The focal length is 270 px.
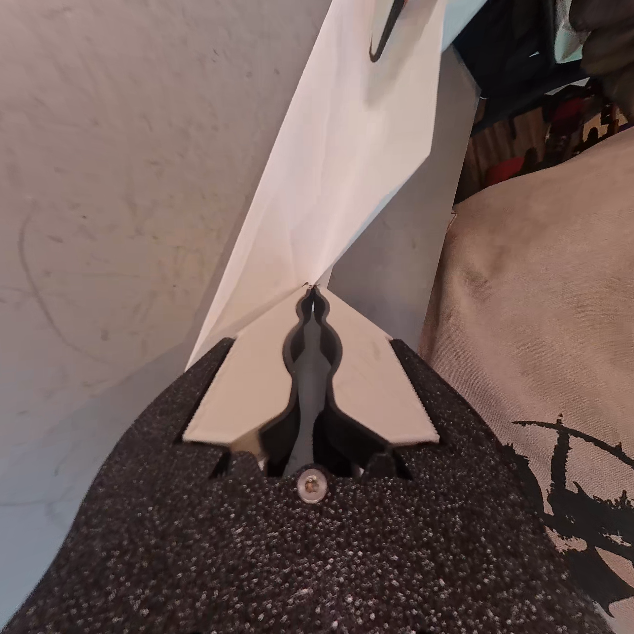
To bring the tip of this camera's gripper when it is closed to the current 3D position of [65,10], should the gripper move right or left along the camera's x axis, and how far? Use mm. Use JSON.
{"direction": "left", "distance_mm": 80}

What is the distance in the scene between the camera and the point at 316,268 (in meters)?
0.15

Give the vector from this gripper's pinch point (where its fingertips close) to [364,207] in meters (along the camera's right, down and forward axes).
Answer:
(0.028, -0.050, 0.004)

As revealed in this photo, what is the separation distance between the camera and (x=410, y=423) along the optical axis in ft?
0.22

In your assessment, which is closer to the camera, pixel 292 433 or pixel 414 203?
pixel 292 433

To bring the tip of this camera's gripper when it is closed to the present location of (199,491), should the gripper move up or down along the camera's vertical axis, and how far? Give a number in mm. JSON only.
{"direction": "down", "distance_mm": 48}

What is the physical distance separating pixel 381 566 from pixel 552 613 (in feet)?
0.08

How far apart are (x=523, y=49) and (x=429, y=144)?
962 mm

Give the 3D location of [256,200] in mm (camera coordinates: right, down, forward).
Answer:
(-30, -58, 131)

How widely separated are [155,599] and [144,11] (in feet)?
0.56

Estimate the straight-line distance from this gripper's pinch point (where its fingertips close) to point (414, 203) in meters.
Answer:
0.14

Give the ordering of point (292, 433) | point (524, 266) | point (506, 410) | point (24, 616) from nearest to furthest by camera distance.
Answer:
point (24, 616) → point (292, 433) → point (506, 410) → point (524, 266)

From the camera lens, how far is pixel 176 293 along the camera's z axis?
0.359ft

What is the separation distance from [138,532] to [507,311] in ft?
0.86

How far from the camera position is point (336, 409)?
7.2 cm

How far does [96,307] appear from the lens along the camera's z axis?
0.09m

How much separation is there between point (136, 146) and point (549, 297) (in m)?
0.27

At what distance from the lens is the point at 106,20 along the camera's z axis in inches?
3.59

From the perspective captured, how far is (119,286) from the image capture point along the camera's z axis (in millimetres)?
97

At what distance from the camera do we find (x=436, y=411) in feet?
0.23

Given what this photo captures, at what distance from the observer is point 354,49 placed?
0.536 ft

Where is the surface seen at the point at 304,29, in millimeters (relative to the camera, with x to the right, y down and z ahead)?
(-7, -157, 146)

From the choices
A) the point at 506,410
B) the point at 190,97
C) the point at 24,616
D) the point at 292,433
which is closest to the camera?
the point at 24,616

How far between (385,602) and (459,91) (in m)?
0.39

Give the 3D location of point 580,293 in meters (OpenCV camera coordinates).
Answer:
(0.194, -0.017, 0.196)

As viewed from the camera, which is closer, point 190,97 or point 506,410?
point 190,97

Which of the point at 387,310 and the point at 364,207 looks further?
the point at 387,310
